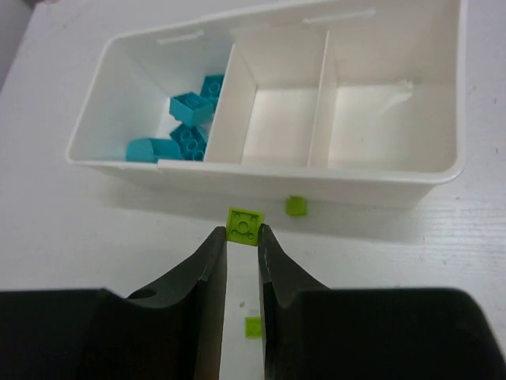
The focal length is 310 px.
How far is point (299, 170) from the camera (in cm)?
19.4
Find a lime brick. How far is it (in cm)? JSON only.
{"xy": [243, 225], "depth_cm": 15.0}
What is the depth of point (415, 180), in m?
0.167
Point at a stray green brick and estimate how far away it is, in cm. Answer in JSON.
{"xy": [296, 206], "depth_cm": 27.0}
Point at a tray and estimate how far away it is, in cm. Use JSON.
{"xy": [356, 190], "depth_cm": 21.4}
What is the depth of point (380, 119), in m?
0.278
